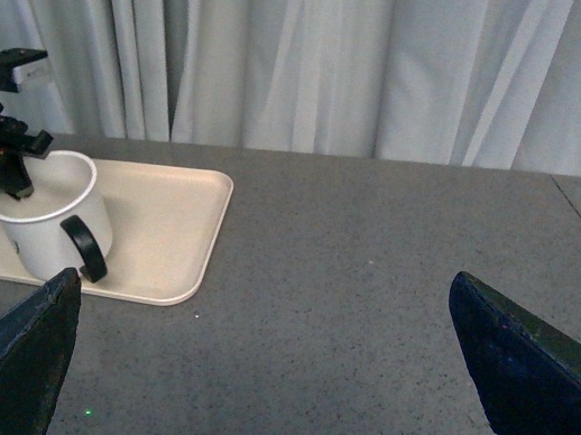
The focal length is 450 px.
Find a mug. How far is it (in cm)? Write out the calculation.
Pixel: (57, 228)
Edges: (7, 234), (104, 208)
Size in the image = sqrt((104 - 7)**2 + (234 - 208)**2) = 100 px
Real size ~ 8.6 cm
Distance from the camera = focal length * real size / size in the image = 450 * 8.6 / 100 = 38.7 cm
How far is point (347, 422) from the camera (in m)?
0.31
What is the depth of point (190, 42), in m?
0.57
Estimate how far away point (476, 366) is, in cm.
8.9
